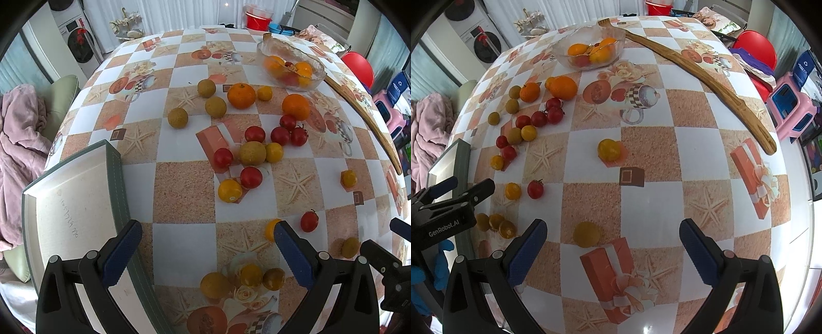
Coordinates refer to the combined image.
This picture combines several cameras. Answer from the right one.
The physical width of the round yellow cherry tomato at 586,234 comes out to 2.6 centimeters.
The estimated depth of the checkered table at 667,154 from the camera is 16.4 centimeters.
